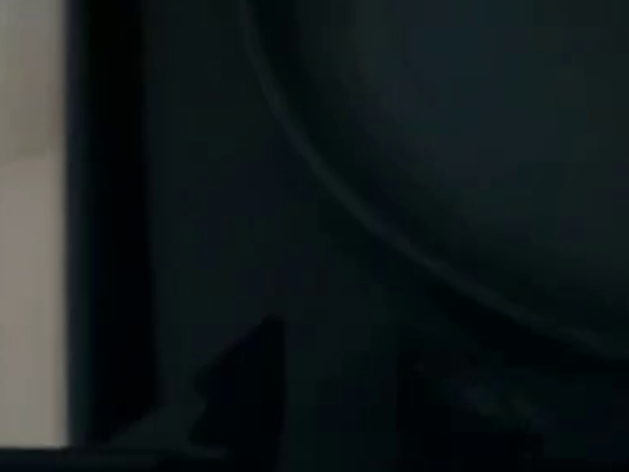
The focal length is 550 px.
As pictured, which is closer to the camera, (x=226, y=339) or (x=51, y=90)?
(x=226, y=339)

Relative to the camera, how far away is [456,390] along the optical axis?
7.6 centimetres

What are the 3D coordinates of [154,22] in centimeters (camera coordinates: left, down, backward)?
(6.1, -8.1, -20.7)

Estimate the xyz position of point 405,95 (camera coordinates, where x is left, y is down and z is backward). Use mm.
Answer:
(-28, -44, -174)

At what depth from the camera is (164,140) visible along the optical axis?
0.630 feet

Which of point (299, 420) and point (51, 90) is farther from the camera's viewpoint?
point (51, 90)

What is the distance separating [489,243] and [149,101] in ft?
0.42

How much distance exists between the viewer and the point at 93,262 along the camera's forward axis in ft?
0.57

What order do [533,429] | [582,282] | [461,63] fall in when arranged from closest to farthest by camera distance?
[533,429], [582,282], [461,63]

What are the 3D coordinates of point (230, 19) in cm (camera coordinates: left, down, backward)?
(3.1, -7.8, -19.9)

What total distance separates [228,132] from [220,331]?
0.221 ft

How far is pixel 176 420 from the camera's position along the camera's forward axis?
0.211 feet

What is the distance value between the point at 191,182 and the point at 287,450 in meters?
0.09

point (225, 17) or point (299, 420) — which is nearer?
point (299, 420)

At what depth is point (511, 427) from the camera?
64 mm

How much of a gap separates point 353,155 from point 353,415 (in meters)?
0.08

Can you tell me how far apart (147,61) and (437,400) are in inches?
6.80

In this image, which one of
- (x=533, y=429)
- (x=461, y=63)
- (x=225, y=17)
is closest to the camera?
(x=533, y=429)

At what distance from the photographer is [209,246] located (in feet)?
0.58

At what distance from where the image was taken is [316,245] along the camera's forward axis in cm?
16.9

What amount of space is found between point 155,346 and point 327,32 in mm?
118

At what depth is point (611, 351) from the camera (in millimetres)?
142

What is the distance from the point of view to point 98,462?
1.31 inches
